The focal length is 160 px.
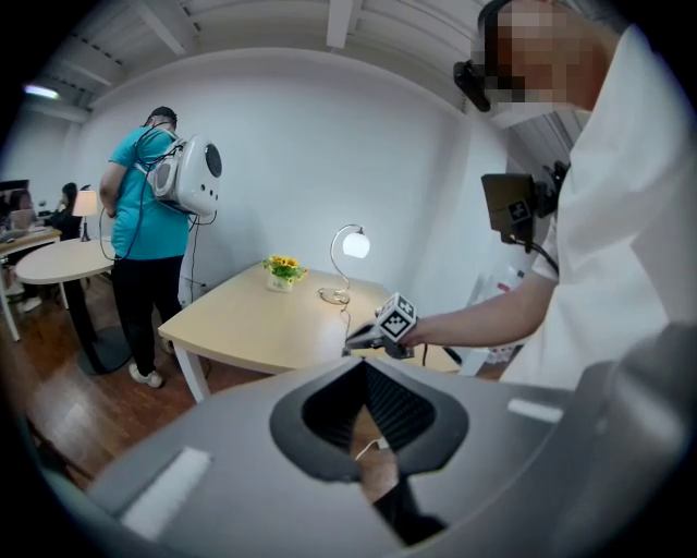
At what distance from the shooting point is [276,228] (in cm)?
111.4

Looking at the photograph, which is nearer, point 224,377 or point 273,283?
point 273,283

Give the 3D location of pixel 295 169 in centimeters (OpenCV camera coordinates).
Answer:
(-39.0, -75.9, 101.3)

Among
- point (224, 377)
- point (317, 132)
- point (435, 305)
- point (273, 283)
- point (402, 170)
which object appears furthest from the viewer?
point (435, 305)

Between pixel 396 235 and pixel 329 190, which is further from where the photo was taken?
pixel 396 235

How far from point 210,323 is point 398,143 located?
1.549 metres

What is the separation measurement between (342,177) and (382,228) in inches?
19.07

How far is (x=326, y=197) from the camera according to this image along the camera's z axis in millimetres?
1106

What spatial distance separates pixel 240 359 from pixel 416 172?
5.002ft

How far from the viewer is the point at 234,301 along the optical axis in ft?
1.756

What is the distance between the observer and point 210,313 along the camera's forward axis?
0.427 metres

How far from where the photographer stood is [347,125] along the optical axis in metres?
0.958

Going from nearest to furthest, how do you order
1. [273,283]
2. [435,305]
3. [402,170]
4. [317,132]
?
1. [273,283]
2. [317,132]
3. [402,170]
4. [435,305]

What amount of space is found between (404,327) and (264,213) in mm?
1184

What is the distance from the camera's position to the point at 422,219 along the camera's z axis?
1250 millimetres

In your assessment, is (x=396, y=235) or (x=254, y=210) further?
(x=396, y=235)

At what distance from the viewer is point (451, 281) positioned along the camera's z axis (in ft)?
4.017

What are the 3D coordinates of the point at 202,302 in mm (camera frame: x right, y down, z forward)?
(-518, 90, 454)

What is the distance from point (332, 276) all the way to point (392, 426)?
3.755ft

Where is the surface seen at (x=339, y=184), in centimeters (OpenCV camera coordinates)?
(-8.3, -66.1, 109.1)

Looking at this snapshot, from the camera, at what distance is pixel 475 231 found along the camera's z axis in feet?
3.728

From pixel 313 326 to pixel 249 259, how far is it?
0.924 m

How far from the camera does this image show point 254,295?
61.8 centimetres
